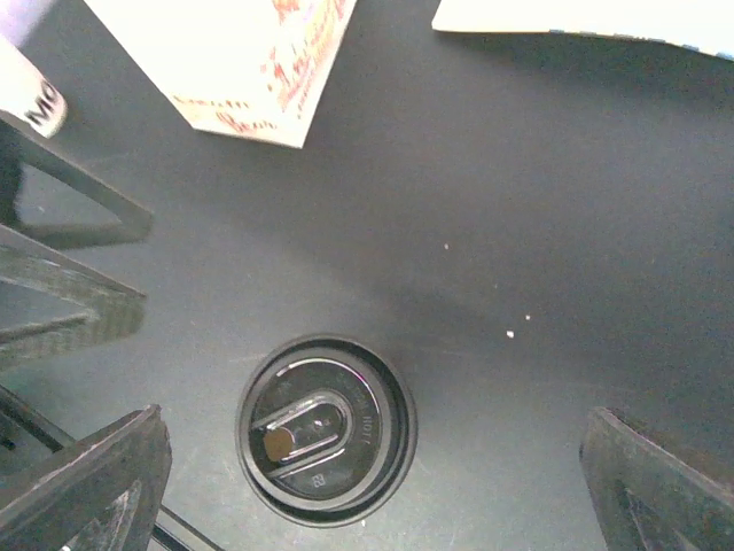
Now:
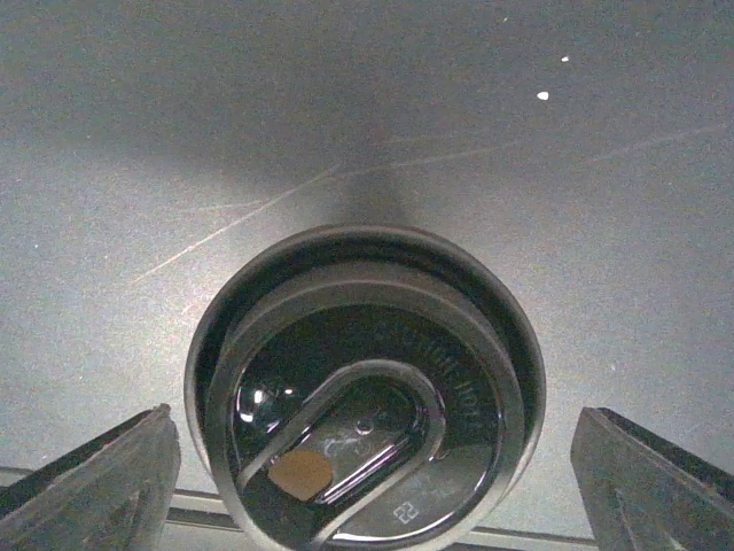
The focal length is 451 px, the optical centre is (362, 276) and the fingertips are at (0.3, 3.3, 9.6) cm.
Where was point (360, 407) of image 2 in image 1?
[319, 415]
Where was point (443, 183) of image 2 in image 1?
[434, 364]
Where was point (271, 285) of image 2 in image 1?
[303, 348]
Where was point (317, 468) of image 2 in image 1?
[286, 441]
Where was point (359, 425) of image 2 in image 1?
[315, 423]
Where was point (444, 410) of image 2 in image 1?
[354, 428]
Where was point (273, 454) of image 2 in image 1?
[271, 420]
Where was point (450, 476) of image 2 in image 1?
[347, 467]
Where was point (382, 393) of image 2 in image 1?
[331, 410]
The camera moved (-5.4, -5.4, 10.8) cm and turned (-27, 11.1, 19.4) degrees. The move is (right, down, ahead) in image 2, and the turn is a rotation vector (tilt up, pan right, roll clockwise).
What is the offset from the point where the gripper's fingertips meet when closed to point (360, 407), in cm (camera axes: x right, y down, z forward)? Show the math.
Match in image 1: (319, 415)
Lens distortion: small
Without the rotation = (319, 415) rotated by (27, -11.1, -19.4) degrees = (245, 223)
Parallax in y = 223 - 407 = -184 px
Pixels from centre = 223 - 276 = -53 px
Depth = (focal length * move down - pixels from centre * move ahead) / parallax = (451 * (-5.4) - (-53) * 10.8) / (-184) = (-2435.4 - (-572.4)) / (-184) = -1863 / (-184) = 10.1 cm
Right of the camera = (x - centre x) * depth / focal length = (360 - 362) * 10.1 / 451 = 0.0 cm
Down from the camera = (y - centre y) * depth / focal length = (407 - 276) * 10.1 / 451 = 2.9 cm
Offset = (right, down, depth) - fingertips = (0.0, 2.9, 10.1) - (0.3, 3.3, 9.6) = (-0.3, -0.4, 0.5) cm
Would closing now pinch that exact spot? maybe
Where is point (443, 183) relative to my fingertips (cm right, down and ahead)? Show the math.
Match in image 1: (434, 364)
Lens distortion: small
Without the rotation = (434, 364) rotated by (27, -11.1, -19.4) degrees = (335, 136)
Parallax in x = 335 - 443 = -108 px
Pixels from centre = 335 - 362 = -27 px
Depth = (focal length * move right - pixels from centre * move ahead) / parallax = (451 * (-5.4) - (-27) * 10.8) / (-108) = (-2435.4 - (-291.6)) / (-108) = -2143.8 / (-108) = 19.9 cm
Right of the camera = (x - centre x) * depth / focal length = (443 - 362) * 19.9 / 451 = 3.6 cm
Down from the camera = (y - centre y) * depth / focal length = (183 - 276) * 19.9 / 451 = -4.1 cm
Offset = (right, down, depth) - fingertips = (3.6, -4.1, 19.9) - (0.3, 3.3, 9.6) = (3.3, -7.4, 10.3) cm
Would closing now pinch that exact spot? no
